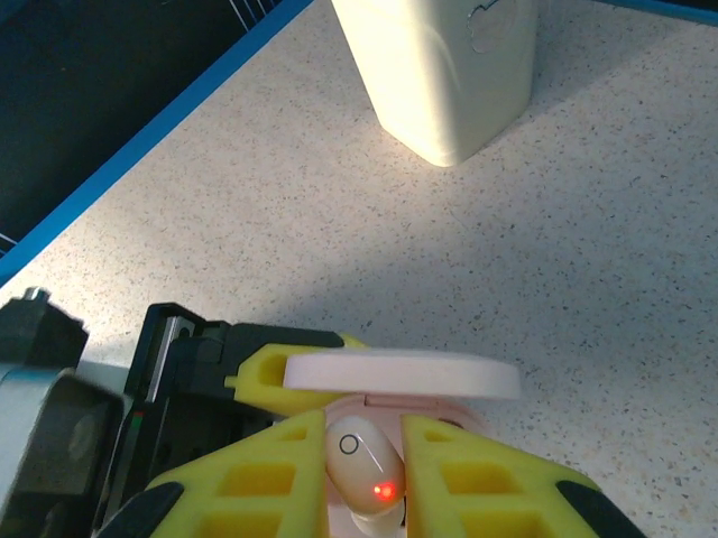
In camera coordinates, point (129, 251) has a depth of 0.481 m.
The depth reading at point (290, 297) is 0.393 m.
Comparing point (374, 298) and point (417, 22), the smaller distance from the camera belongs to point (417, 22).
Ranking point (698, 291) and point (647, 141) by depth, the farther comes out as point (647, 141).
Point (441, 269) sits 0.362 m from the camera.
